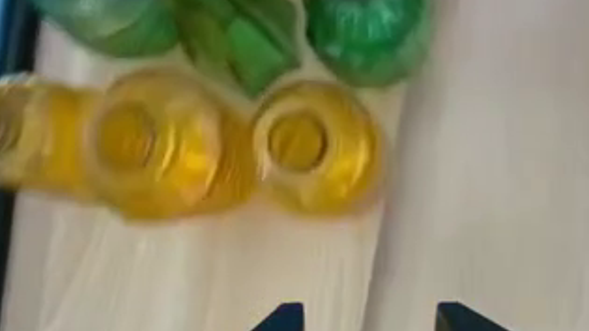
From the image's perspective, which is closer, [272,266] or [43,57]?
[272,266]

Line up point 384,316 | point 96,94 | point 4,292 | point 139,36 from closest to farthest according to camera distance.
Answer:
point 96,94 → point 139,36 → point 384,316 → point 4,292

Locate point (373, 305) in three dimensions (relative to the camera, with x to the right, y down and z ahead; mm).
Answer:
(48, 86, 363)

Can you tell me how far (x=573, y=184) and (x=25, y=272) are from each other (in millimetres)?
360

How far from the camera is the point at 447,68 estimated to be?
366mm

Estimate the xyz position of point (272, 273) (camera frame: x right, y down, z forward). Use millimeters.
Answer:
(-12, 61, 335)

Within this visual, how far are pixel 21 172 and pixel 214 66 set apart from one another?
0.377 feet

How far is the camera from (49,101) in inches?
11.03

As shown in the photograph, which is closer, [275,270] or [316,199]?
[316,199]

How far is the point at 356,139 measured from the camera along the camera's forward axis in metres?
0.254

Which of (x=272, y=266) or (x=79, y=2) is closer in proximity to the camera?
(x=79, y=2)

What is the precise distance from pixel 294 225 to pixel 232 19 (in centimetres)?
11.4

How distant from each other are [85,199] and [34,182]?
0.082 feet

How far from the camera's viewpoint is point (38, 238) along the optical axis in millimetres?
418

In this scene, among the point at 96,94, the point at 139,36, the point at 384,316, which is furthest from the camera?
the point at 384,316

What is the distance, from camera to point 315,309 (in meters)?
0.327

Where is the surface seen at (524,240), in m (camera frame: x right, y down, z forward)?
(0.133, 0.044, 0.345)

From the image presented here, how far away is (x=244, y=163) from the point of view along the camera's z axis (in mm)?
314

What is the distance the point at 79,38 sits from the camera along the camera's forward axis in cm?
31.1

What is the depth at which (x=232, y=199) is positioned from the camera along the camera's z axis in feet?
1.060

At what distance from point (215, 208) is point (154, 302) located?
0.252 ft

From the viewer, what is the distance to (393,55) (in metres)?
0.295

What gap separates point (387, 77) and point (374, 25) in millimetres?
41
